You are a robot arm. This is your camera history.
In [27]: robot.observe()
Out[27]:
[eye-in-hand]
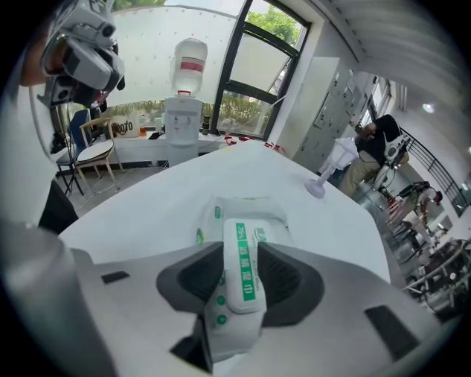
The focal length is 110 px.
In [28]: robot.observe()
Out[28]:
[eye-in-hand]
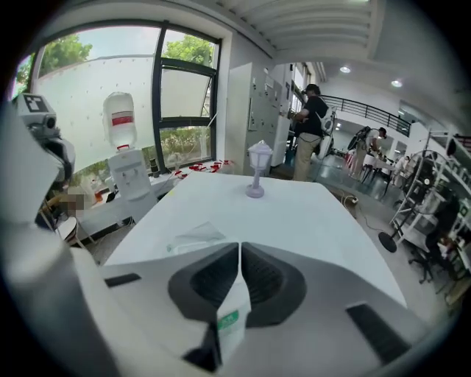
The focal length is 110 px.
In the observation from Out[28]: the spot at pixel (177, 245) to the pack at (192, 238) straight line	1.3 inches.
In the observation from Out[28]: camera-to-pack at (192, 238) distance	7.6 inches.
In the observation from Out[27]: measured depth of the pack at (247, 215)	5.8 inches.
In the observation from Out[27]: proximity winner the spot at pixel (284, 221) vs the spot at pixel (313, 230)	The spot at pixel (284, 221).
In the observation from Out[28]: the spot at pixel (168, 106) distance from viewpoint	45.9 inches.
